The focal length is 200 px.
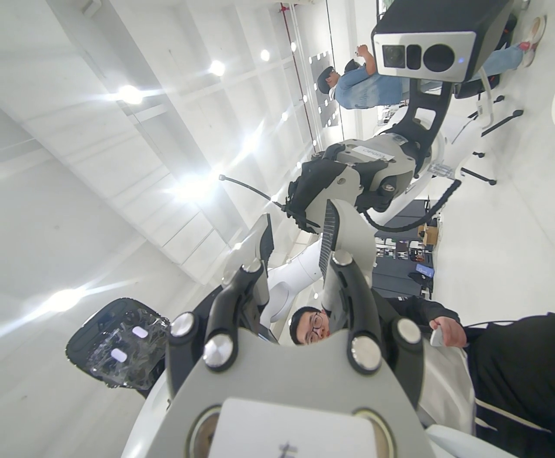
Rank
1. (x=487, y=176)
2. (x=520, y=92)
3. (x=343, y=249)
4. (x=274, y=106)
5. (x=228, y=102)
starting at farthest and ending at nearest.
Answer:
1. (x=274, y=106)
2. (x=228, y=102)
3. (x=487, y=176)
4. (x=520, y=92)
5. (x=343, y=249)

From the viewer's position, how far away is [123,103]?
261.1 cm

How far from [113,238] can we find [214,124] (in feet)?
8.017

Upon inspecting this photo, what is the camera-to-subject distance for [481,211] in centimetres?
218.0

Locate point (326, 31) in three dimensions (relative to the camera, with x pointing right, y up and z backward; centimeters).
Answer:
(86.6, 487.8, -515.0)

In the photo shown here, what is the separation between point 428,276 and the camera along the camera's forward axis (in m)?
4.096

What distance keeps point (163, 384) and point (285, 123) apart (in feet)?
18.854

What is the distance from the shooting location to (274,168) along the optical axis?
5160 millimetres

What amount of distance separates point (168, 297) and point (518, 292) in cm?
446.8

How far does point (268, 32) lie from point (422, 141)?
604.5 cm

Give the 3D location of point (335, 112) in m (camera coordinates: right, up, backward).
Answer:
(1.340, 3.270, -6.193)

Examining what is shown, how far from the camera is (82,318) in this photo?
2.433 metres

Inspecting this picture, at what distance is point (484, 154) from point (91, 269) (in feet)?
16.143

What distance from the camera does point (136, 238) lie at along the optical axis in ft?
9.298

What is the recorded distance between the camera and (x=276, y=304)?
0.541 meters

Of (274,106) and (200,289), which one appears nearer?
(200,289)

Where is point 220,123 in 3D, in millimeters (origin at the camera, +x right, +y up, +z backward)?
(-1429, 1760, -3732)

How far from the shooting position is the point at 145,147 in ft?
8.994

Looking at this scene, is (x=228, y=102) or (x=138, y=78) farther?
(x=228, y=102)

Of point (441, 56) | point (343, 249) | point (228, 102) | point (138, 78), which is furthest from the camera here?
point (228, 102)

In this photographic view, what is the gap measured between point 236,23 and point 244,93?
1.190 meters

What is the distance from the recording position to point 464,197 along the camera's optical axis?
8.865 feet
